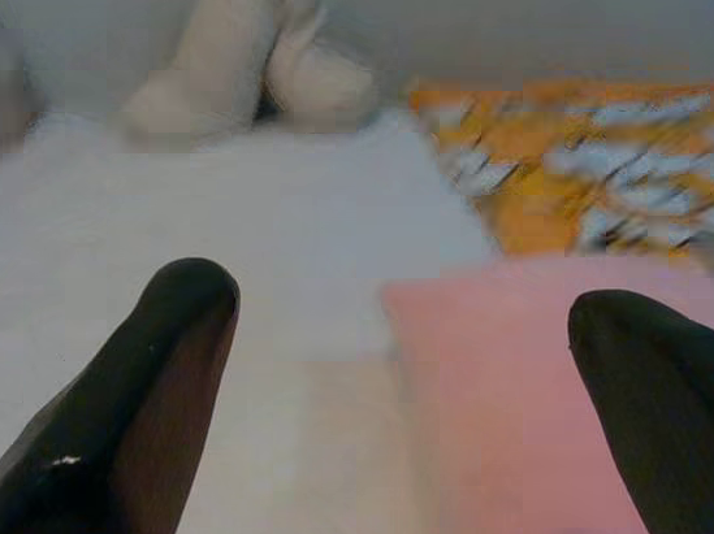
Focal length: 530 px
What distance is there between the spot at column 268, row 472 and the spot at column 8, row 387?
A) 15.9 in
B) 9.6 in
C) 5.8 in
B) 9.6 in

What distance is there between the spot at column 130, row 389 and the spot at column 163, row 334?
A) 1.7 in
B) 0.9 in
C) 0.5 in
C) 0.5 in

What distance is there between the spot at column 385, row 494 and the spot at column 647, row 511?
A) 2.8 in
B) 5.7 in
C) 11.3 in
C) 11.3 in

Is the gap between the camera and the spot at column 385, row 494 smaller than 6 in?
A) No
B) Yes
A) No

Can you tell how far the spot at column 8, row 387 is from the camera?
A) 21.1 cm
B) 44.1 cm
B) 44.1 cm

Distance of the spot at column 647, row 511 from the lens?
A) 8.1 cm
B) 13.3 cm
A) 8.1 cm

